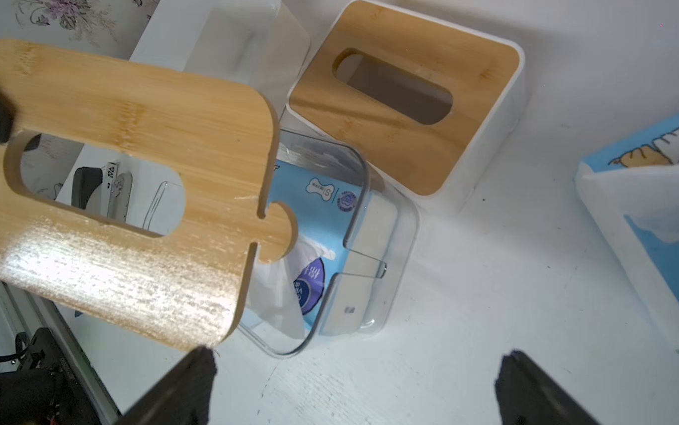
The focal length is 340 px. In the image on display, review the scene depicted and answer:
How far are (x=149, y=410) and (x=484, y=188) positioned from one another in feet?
0.800

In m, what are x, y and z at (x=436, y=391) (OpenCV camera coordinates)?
(0.069, 0.115, 0.246)

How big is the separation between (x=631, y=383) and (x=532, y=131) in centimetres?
15.8

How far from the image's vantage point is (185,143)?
144 millimetres

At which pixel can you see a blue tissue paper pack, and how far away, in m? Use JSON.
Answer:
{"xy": [323, 210], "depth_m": 0.244}

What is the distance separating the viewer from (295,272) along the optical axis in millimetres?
242

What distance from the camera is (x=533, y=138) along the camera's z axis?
24.8 cm

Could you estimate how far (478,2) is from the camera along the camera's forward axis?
0.967ft

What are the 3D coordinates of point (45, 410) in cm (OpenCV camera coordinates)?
(-34.9, 21.6, 43.2)

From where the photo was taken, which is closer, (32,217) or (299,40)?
(32,217)

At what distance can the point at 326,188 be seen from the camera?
0.815 feet

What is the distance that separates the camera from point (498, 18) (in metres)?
0.282

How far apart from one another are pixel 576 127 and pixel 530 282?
109mm

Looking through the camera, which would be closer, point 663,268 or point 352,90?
point 663,268

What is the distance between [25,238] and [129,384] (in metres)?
0.310

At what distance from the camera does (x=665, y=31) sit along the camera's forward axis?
0.220m

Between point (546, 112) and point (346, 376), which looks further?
point (346, 376)

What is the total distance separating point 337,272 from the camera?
0.770ft
